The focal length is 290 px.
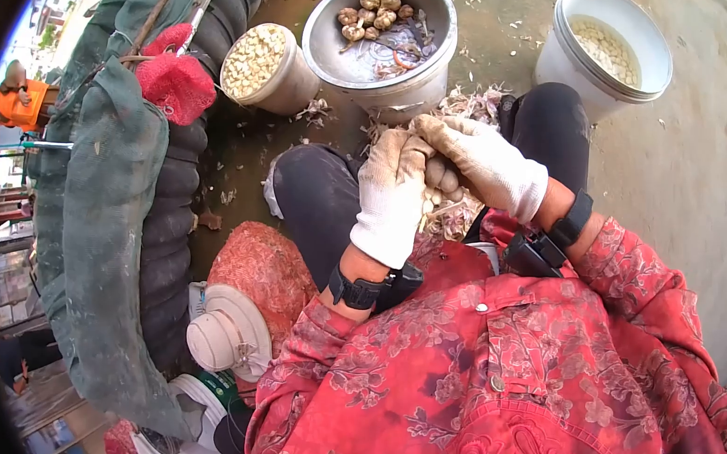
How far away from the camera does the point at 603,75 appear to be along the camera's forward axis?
373 mm

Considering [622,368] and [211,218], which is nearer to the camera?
[622,368]

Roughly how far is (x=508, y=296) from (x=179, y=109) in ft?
2.275

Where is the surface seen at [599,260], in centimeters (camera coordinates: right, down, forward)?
(21.9, 3.2, 20.2)

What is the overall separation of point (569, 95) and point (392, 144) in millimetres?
285

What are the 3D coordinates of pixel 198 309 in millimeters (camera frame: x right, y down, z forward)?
(-721, 341, 1057)

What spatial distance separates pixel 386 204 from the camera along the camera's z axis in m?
0.253

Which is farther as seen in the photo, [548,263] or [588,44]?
[588,44]

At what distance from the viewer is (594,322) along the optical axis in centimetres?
17.9

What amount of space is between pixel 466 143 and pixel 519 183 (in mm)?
60

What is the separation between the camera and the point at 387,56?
573 millimetres

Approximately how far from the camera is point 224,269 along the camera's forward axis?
78.1 cm

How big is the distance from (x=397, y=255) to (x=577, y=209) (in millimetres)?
178

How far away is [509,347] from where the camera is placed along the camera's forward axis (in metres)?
0.171

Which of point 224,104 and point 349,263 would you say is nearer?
point 349,263

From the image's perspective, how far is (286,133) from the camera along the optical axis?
3.143 feet

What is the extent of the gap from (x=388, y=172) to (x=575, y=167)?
0.271 meters

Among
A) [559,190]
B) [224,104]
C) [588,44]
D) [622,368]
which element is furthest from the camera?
[224,104]

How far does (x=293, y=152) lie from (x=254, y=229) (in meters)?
0.513

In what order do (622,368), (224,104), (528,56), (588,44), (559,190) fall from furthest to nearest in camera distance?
(224,104), (528,56), (588,44), (559,190), (622,368)

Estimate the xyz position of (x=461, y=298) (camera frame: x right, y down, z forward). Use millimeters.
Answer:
(87, 65, 244)

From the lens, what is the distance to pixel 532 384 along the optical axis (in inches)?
5.72

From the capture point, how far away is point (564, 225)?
217 millimetres
